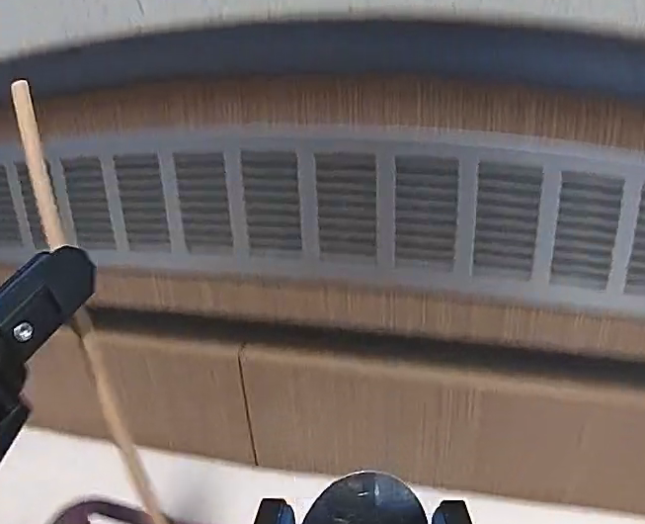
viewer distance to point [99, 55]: 29.2 cm.
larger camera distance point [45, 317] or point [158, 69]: Point [158, 69].
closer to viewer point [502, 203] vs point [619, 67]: Point [619, 67].
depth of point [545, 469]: 32.5 cm.
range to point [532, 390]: 30.8 cm.
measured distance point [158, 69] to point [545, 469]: 30.6 cm.
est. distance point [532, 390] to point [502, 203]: 10.8 cm.
